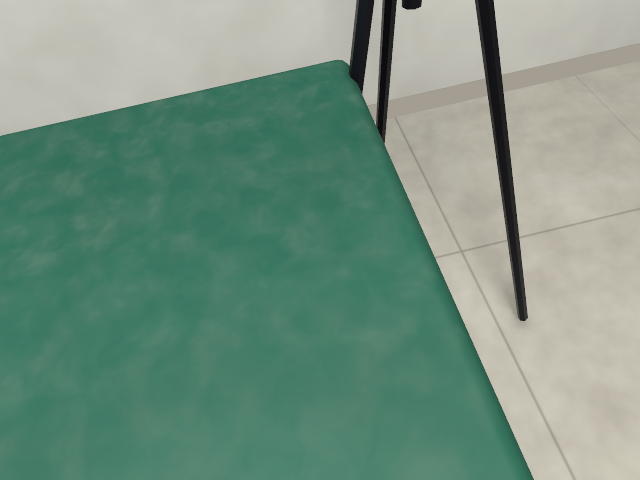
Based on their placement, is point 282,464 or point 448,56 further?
point 448,56

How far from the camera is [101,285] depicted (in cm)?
51.1

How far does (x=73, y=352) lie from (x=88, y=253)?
0.123m

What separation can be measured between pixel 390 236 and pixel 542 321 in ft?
2.940

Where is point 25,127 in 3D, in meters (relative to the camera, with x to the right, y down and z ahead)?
(-1.002, -0.383, 1.642)

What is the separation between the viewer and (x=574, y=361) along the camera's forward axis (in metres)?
1.150

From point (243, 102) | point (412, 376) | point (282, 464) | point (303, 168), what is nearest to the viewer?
point (282, 464)

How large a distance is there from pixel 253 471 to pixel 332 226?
9.91 inches

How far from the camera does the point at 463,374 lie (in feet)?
1.324

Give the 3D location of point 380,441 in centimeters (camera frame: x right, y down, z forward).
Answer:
(4.8, 15.8, 37.9)

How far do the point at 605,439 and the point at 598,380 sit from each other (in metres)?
0.134

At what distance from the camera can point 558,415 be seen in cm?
108.0

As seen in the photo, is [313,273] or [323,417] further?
[313,273]

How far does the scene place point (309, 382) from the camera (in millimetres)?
416

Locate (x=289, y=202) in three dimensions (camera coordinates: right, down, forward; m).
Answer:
(-0.035, -0.043, 0.552)

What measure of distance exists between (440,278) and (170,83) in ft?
4.684

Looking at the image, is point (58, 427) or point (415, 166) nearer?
point (58, 427)

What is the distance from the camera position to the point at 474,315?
4.123 feet

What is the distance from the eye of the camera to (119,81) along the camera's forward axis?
1585 millimetres

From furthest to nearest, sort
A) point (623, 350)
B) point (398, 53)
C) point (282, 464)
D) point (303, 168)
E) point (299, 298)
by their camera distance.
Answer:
point (398, 53)
point (623, 350)
point (303, 168)
point (299, 298)
point (282, 464)

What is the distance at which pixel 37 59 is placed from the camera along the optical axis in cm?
148.0

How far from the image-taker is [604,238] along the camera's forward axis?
4.440 ft

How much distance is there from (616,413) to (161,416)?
1.053 meters
